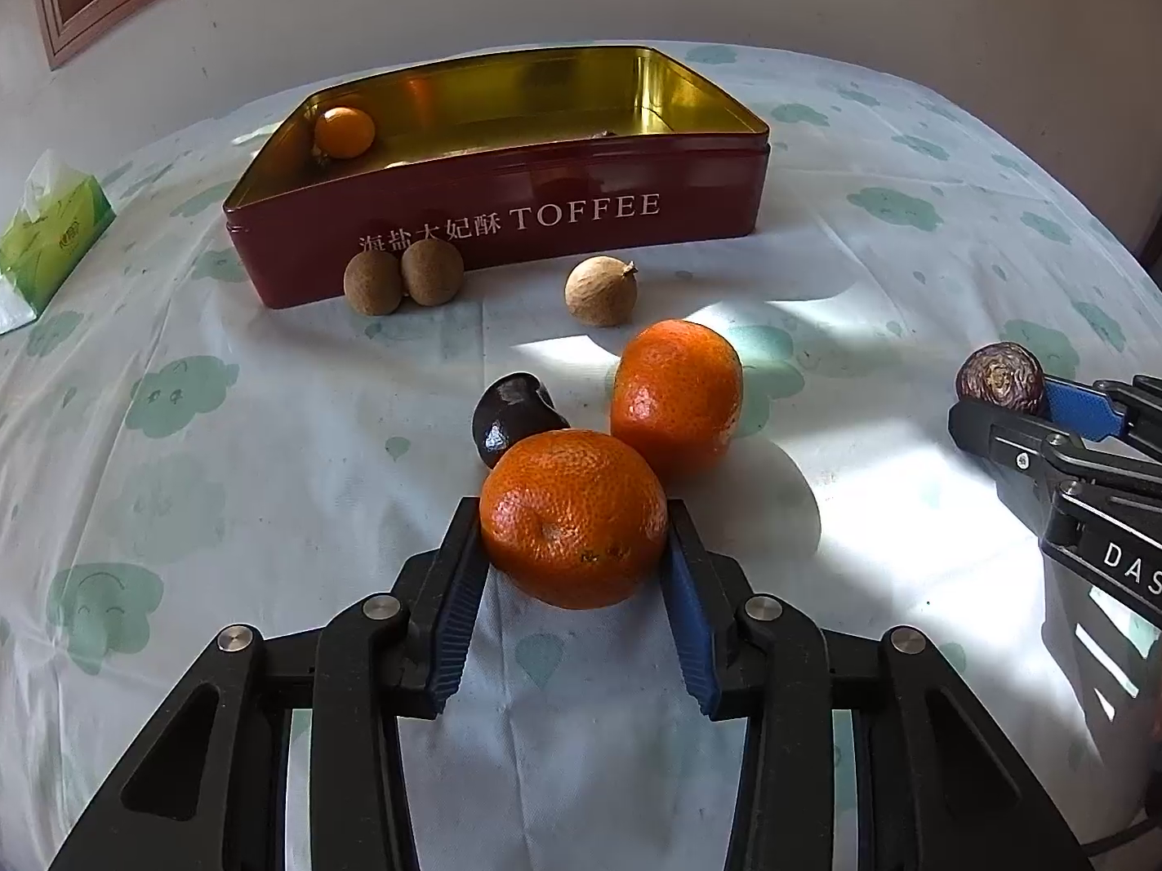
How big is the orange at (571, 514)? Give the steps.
Physical size ≈ 4.0 cm
Edges: (503, 455), (644, 577)
Size in the image = √((644 - 503)² + (577 - 455)²) = 186 px
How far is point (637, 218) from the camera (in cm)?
19.8
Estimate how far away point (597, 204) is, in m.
0.190
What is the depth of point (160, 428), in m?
0.151
